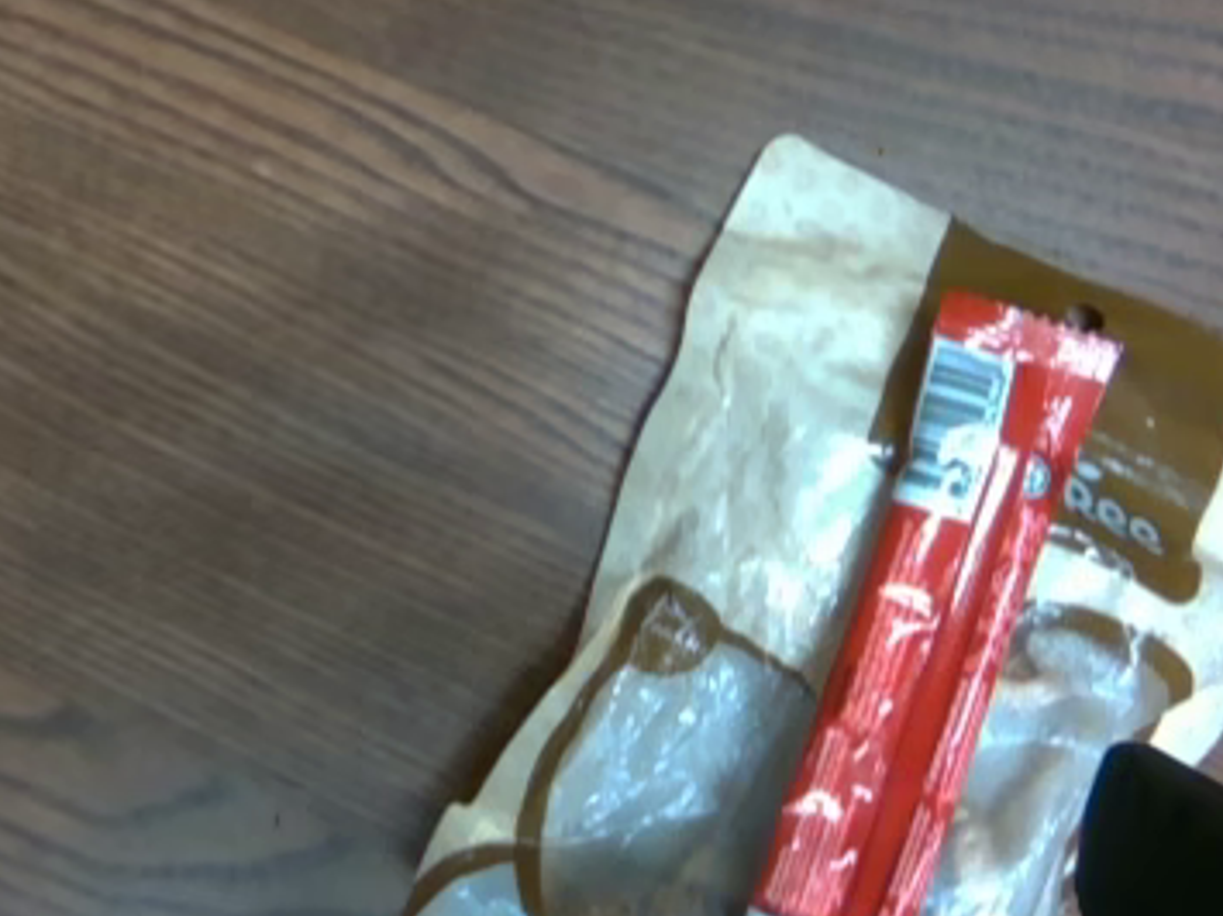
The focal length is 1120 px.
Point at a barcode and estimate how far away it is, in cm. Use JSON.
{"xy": [966, 373], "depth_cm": 21.3}
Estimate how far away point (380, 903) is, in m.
0.254
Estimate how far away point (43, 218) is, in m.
0.261
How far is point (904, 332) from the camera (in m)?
0.232
